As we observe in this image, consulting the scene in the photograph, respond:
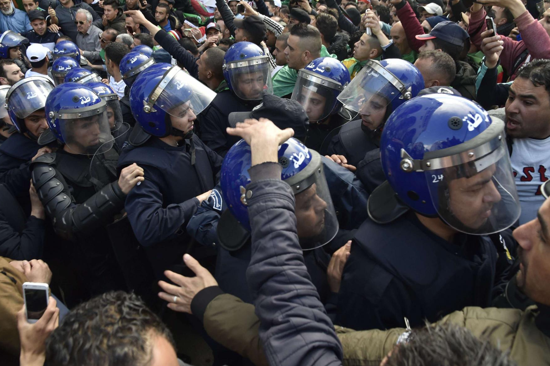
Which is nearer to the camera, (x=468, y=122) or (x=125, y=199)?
(x=468, y=122)

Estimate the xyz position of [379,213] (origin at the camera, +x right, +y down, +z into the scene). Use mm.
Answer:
(432, 125, 1756)

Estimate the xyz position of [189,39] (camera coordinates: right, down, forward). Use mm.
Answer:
(-1582, -2670, 7814)

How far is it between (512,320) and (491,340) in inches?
4.7

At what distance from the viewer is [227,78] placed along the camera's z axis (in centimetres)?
425

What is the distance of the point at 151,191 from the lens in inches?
108

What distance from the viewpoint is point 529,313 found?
128 cm

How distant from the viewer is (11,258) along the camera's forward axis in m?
2.70

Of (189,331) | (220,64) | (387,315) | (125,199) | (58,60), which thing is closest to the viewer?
(387,315)

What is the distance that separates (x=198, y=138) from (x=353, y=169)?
1.42 metres

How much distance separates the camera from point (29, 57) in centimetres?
622

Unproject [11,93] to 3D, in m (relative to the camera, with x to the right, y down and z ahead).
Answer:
(-2.24, -0.76, 3.57)

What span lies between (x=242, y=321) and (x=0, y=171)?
9.82 ft

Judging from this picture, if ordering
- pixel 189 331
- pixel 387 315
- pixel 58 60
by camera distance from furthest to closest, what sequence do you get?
pixel 58 60 → pixel 189 331 → pixel 387 315

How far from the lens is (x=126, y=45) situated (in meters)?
5.94

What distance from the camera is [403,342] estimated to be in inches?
40.4

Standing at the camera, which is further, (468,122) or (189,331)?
(189,331)

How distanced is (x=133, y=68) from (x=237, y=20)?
1.90 metres

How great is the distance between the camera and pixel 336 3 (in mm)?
8637

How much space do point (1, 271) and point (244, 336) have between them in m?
1.22

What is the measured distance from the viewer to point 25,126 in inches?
142

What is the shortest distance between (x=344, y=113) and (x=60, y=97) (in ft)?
7.73

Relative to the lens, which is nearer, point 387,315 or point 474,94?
point 387,315
